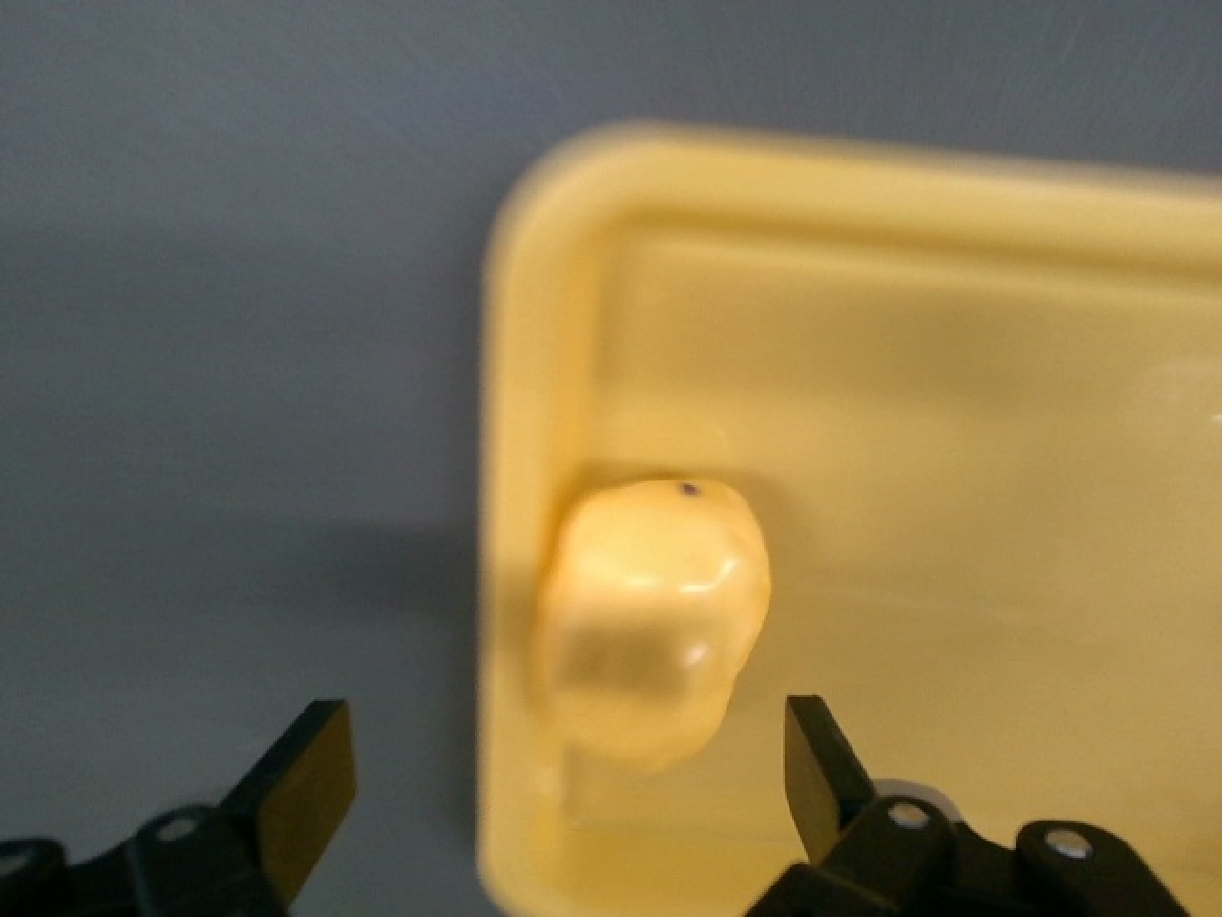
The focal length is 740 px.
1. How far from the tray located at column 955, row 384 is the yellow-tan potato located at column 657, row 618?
111 mm
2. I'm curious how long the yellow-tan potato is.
85 mm
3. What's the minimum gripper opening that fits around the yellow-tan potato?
60 mm
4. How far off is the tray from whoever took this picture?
215 mm
